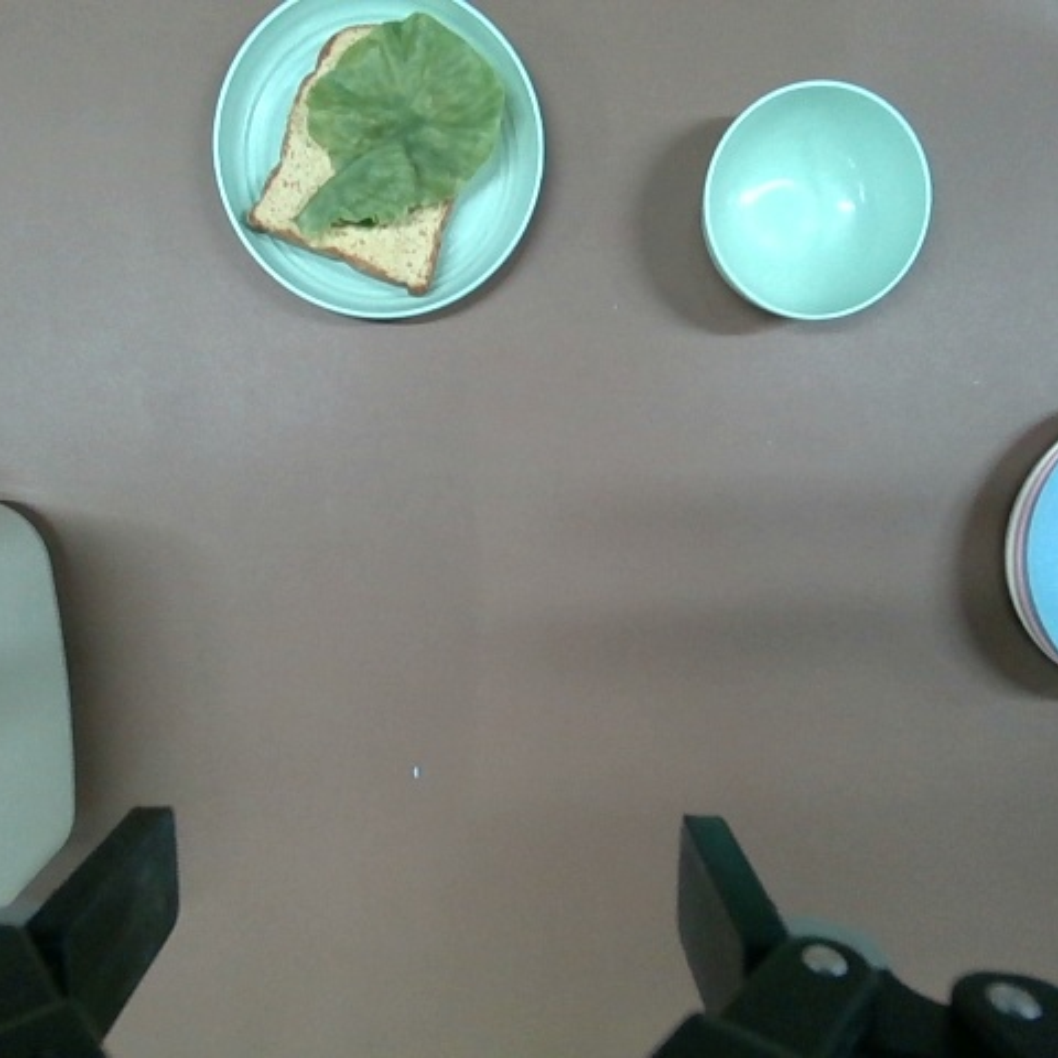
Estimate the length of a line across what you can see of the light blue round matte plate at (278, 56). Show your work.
Real size ≈ 19.8 cm
Edge pixels: (214, 159), (543, 159)
Size in pixels = 543 - 214 = 329 px
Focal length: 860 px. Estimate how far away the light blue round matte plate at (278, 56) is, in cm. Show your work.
Distance from the camera = focal length · real size / size in pixels = 860 · 19.8 / 329 = 51.8 cm
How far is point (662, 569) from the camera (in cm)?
57.1
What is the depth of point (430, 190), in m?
0.511
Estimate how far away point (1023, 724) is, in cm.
59.2
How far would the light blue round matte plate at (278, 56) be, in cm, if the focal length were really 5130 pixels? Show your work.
Distance from the camera = focal length · real size / size in pixels = 5130 · 19.8 / 329 = 308.7 cm
